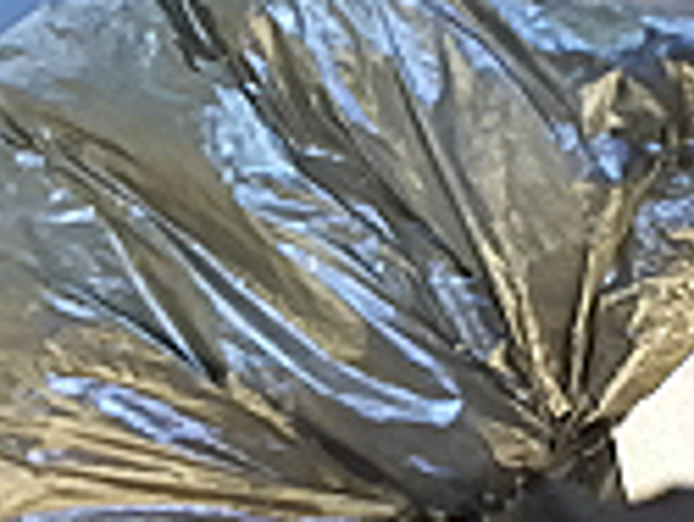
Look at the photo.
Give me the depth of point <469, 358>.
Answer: Maybe 12.6 centimeters.
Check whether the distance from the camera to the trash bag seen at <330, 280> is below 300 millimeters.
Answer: Yep
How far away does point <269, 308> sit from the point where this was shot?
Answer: Point <269, 308> sits about 13.5 centimeters away.
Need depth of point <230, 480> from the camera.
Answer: Its depth is about 13.1 centimeters.
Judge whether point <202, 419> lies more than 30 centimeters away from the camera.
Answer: Nope
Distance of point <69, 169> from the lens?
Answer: Its depth is about 15.2 centimeters.
